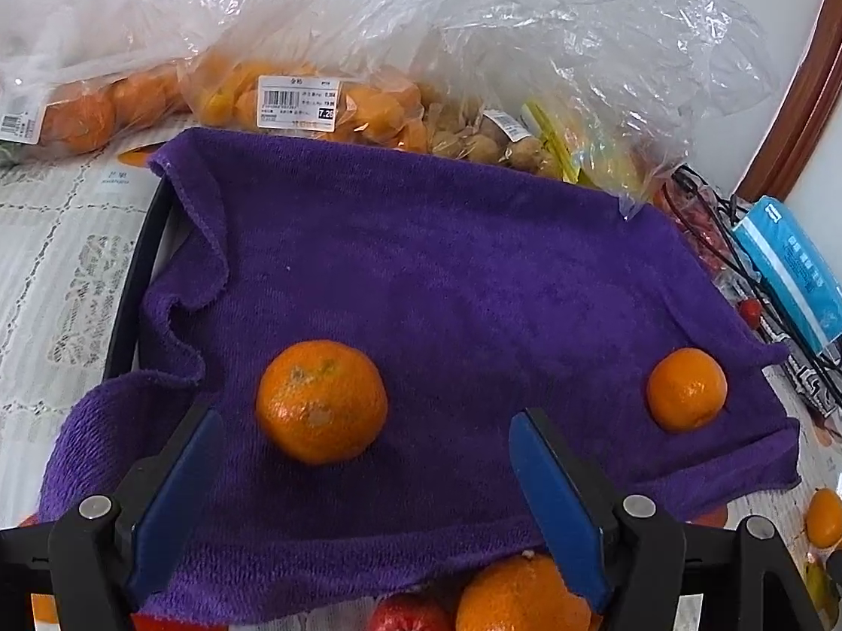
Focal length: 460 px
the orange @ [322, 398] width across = 4 cm
